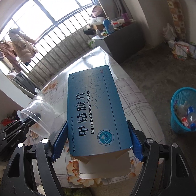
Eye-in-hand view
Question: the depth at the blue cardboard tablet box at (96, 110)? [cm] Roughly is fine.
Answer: Approximately 10 cm.

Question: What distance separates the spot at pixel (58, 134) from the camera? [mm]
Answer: Approximately 82 mm.

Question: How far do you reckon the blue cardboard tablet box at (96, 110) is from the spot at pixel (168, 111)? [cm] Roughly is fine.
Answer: Approximately 63 cm.

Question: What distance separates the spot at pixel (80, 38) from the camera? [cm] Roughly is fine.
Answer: Approximately 186 cm.

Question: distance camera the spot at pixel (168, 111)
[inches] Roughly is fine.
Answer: Approximately 19 in.

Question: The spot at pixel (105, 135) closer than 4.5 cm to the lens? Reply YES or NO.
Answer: NO.

